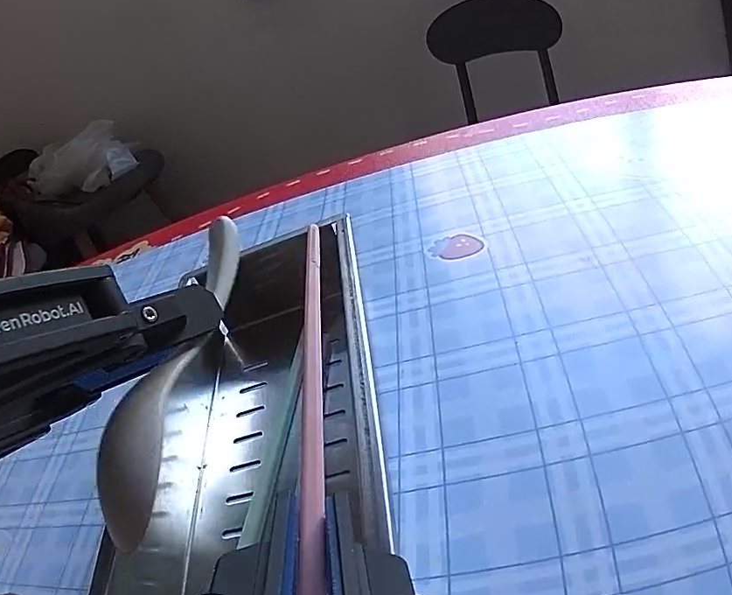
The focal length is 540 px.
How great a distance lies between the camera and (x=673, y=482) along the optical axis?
0.145 meters

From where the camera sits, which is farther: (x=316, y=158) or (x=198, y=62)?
(x=316, y=158)

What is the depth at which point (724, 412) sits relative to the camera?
0.512 feet

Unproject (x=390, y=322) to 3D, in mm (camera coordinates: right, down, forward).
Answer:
(12, 12, 256)

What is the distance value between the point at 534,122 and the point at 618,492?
12.56 inches

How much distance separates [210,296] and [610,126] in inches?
12.42

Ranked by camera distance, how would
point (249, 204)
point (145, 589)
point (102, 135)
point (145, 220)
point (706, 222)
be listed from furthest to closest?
point (145, 220), point (102, 135), point (249, 204), point (706, 222), point (145, 589)

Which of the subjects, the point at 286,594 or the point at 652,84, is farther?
the point at 652,84

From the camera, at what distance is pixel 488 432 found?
0.187m

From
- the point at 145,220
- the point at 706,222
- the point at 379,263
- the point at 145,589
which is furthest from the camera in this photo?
the point at 145,220

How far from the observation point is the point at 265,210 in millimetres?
424

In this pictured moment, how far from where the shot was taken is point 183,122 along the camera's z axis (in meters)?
1.117

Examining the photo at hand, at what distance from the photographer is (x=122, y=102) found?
42.62 inches

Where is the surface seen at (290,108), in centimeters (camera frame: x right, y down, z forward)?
(-15.3, -41.1, 111.0)

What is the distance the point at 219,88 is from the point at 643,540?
3.777ft

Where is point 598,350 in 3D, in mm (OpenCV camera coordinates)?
(93, 19, 200)

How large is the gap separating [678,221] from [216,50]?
40.90 inches

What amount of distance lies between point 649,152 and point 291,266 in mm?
239

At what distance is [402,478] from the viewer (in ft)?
0.600

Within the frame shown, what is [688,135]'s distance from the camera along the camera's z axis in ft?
1.024

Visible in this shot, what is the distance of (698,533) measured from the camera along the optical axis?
12.8 cm

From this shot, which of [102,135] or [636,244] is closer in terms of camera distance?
[636,244]

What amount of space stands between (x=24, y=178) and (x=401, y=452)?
109.6cm
